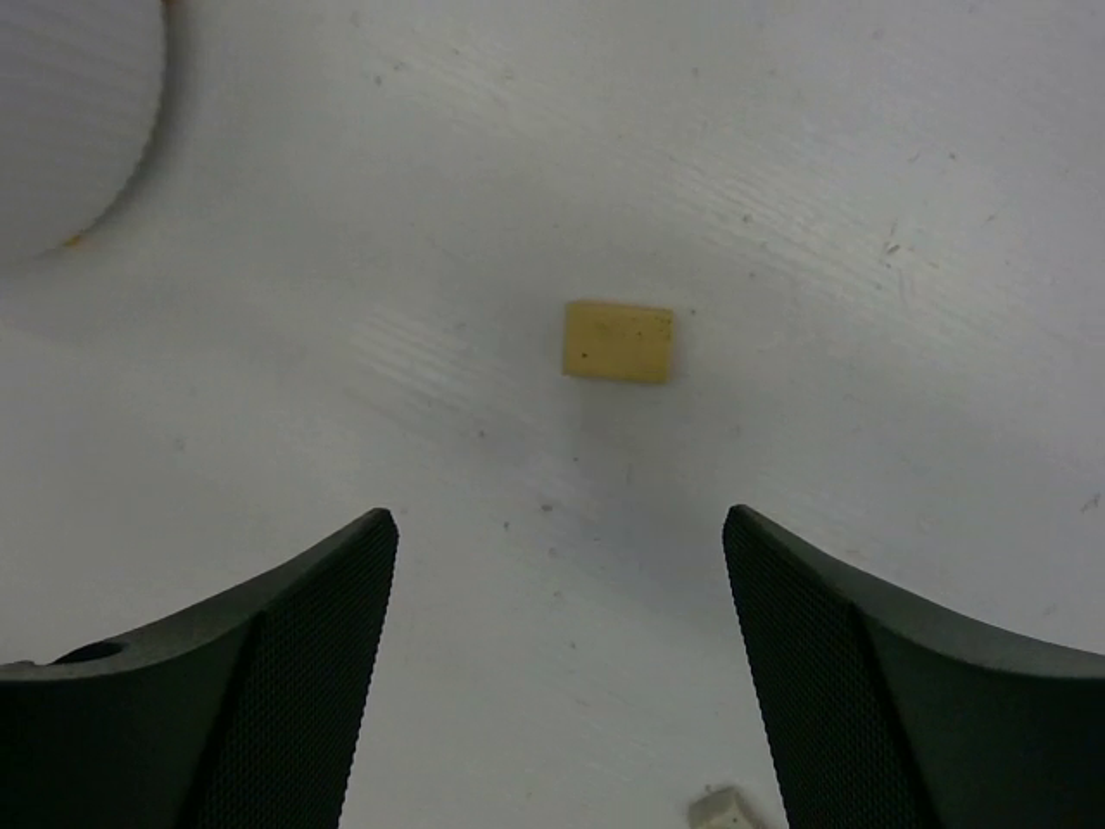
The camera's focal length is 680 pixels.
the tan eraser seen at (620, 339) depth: 20.4 centimeters
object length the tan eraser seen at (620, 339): 3.3 centimeters
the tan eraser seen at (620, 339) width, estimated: 2.3 centimeters
